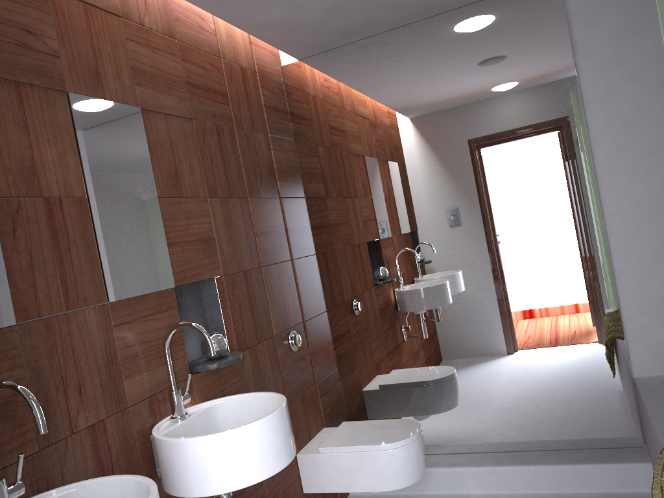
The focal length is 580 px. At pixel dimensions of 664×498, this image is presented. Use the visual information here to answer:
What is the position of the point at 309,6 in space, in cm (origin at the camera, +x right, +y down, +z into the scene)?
(-10, -103, 244)

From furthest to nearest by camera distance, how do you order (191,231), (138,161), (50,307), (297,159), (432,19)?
(297,159)
(432,19)
(191,231)
(138,161)
(50,307)

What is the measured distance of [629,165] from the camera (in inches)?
102

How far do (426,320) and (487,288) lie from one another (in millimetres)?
347

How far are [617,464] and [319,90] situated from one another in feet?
7.54

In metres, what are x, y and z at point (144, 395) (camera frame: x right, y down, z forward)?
(-0.58, 0.46, 1.79)

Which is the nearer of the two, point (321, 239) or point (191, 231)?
point (191, 231)

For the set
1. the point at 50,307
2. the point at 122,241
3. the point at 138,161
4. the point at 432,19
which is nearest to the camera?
the point at 50,307

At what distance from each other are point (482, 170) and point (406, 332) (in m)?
0.91

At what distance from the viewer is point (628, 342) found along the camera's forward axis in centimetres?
265

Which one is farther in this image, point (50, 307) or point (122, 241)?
point (122, 241)

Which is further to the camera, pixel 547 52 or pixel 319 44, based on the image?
pixel 319 44

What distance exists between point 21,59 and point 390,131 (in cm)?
180

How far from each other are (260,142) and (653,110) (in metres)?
1.78

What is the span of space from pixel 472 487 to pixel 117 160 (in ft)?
7.20

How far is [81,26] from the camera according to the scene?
180 cm

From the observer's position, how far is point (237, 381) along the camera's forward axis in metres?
2.27

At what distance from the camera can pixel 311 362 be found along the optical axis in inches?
114

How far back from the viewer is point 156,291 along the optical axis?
75.2 inches

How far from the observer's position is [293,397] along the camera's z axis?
265 cm

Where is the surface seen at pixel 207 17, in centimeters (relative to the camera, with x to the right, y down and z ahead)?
(-55, -102, 253)

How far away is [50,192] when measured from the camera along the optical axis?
1.59m

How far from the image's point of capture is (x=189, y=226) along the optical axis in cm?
215
